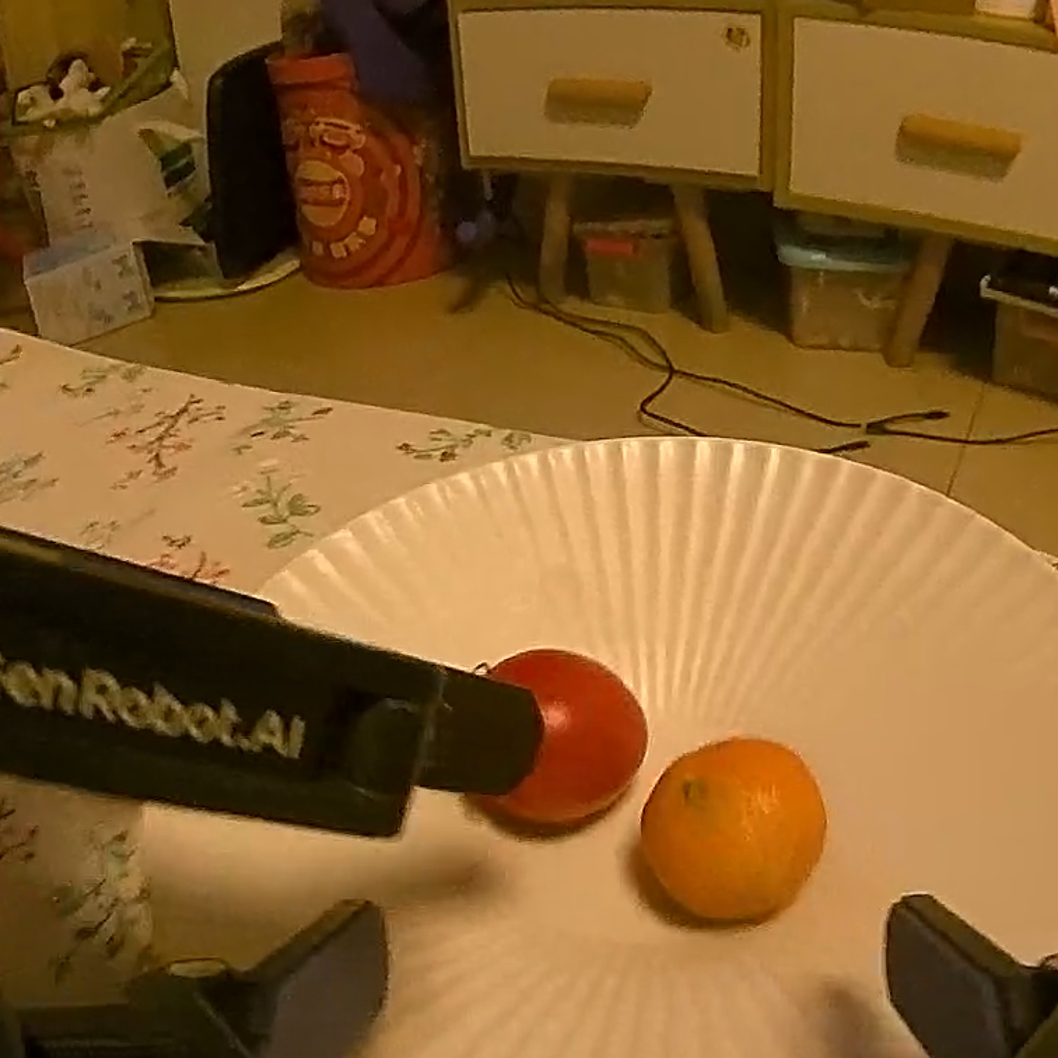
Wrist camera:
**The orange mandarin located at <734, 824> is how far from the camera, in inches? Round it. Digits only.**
8

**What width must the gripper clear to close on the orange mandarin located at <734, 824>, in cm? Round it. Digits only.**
4

